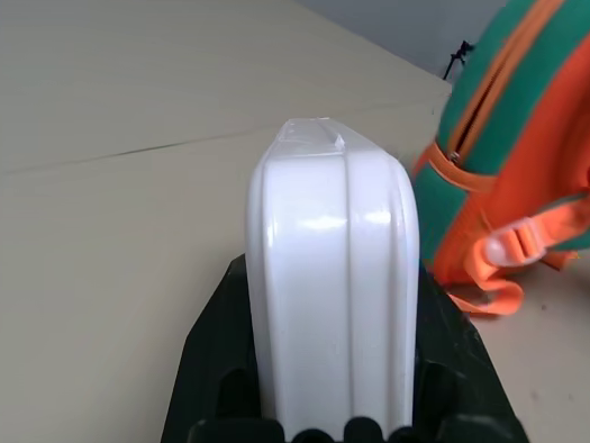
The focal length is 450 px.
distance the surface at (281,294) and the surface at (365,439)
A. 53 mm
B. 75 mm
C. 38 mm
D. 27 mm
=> D
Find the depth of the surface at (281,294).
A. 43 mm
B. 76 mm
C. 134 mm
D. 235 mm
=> B
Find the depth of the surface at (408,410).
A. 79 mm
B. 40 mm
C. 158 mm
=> A
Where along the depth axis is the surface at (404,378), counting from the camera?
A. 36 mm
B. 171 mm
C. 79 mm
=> C
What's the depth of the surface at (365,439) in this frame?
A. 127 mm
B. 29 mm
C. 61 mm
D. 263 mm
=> C
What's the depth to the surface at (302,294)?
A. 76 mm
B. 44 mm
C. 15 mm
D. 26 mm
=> A
